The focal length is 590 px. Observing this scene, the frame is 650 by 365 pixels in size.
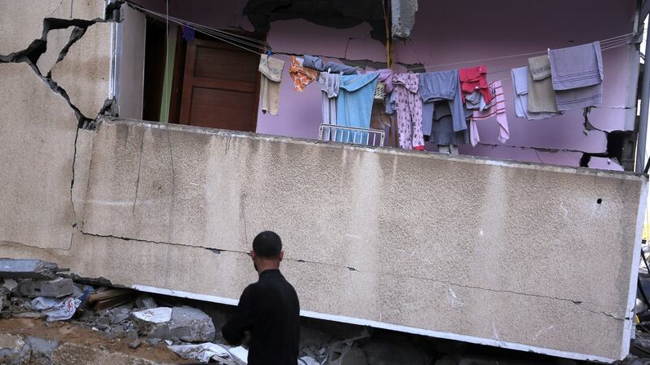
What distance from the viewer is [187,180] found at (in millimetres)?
5310

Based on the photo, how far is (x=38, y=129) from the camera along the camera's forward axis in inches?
217

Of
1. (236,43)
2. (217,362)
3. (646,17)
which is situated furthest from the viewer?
(236,43)

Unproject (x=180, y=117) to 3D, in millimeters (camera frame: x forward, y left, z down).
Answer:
(7142, 1755, -793)

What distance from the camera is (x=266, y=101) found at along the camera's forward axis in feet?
19.7

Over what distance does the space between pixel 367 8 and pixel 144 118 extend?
2973 mm

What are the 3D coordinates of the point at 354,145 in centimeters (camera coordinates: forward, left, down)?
(511, -26, -32)

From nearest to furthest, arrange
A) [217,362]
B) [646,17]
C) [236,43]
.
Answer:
[217,362] < [646,17] < [236,43]

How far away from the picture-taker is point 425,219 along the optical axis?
16.6ft

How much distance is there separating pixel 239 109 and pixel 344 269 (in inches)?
113

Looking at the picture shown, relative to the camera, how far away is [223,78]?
715 cm

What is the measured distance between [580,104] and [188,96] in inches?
171

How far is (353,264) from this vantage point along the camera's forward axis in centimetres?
514

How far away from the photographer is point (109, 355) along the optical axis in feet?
15.9

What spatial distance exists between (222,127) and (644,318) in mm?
6114

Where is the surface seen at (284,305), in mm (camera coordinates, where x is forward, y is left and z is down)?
(2929, 199, 614)

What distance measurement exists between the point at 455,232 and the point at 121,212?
9.88ft

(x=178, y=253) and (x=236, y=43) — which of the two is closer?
(x=178, y=253)

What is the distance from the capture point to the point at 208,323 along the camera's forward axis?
5.28 metres

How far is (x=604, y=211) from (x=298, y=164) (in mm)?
2603

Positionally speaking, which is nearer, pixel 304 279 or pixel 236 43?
pixel 304 279

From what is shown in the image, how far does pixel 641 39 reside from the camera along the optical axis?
6.07 m

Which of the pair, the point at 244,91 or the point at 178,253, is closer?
the point at 178,253
